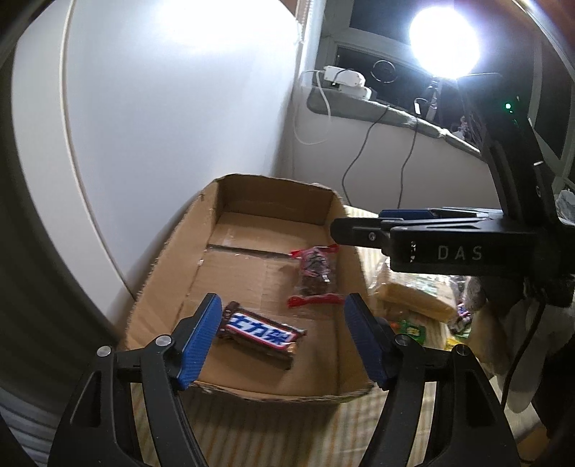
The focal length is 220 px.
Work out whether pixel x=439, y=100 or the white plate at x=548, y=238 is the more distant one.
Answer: white plate not found
